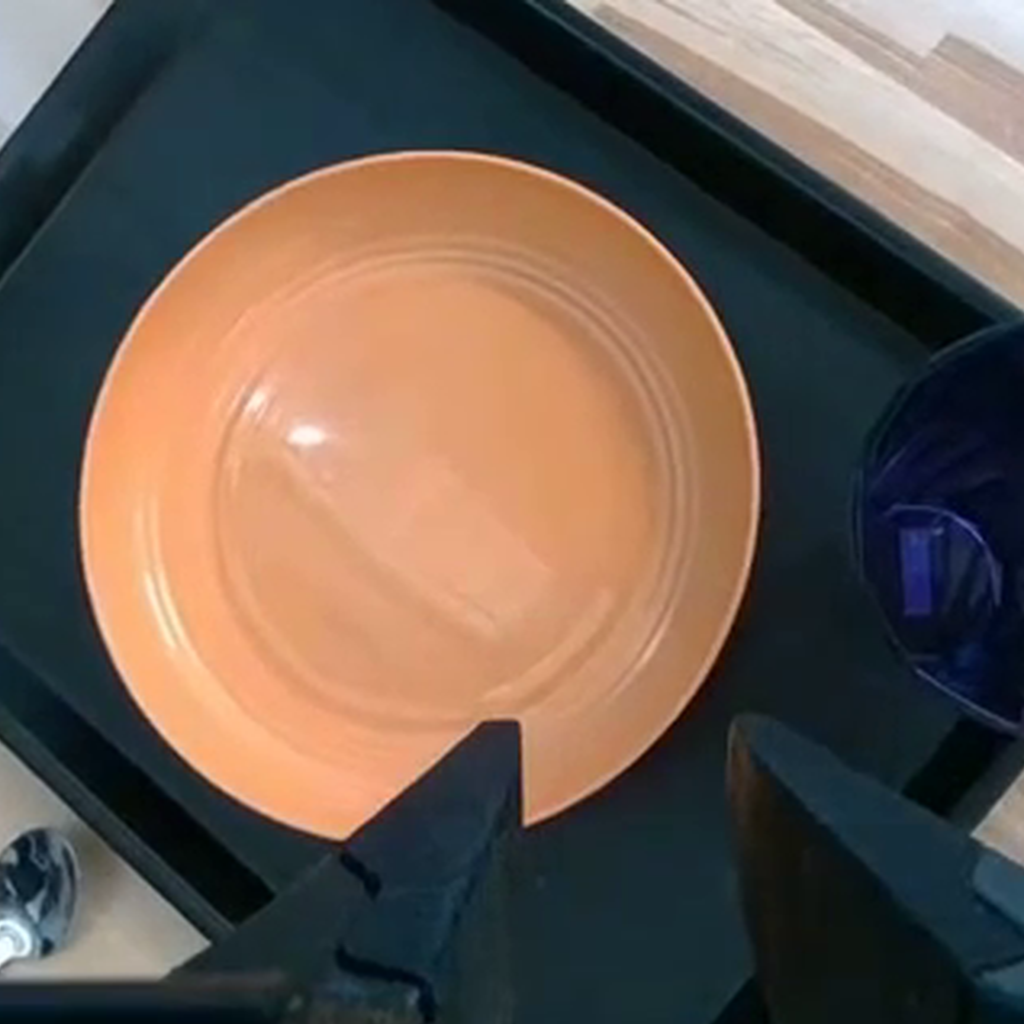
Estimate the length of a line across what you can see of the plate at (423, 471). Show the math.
Real span ~ 24.8 cm
Edge pixels: (83, 518), (753, 464)
Span in the image = sqrt((753 - 83)**2 + (518 - 464)**2) = 672 px
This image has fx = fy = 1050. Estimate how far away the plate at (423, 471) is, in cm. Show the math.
Depth = focal length * real span / span in the image = 1050 * 24.8 / 672 = 38.8 cm
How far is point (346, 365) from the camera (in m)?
0.411
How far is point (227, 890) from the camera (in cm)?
39.7
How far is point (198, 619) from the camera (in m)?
0.404
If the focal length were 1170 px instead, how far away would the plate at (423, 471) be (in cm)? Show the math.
Depth = focal length * real span / span in the image = 1170 * 24.8 / 672 = 43.2 cm
